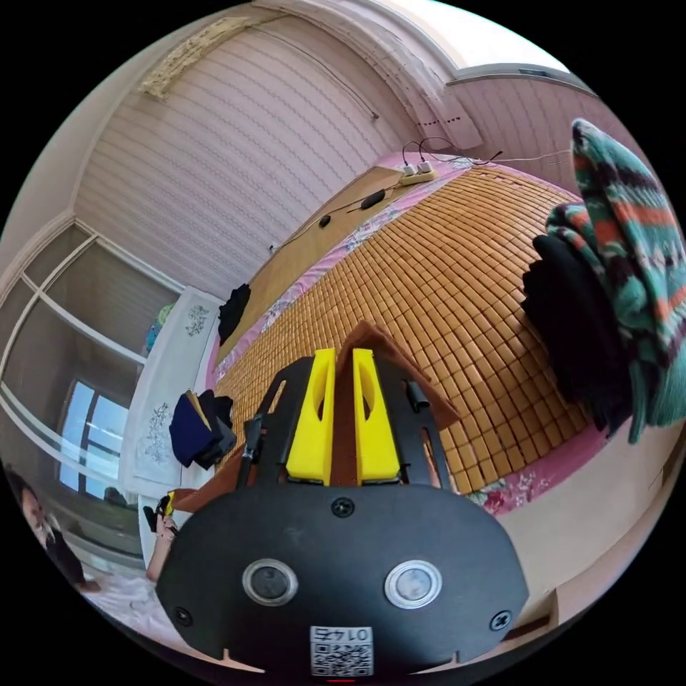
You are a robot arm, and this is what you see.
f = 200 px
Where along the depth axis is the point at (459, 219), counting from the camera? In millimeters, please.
479 mm
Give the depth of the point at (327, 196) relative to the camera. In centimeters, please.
148.0 cm
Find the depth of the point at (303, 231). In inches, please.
57.5 in
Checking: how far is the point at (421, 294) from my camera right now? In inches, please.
18.7 in
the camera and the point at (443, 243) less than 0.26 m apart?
no
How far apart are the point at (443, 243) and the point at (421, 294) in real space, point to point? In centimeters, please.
18.8 cm
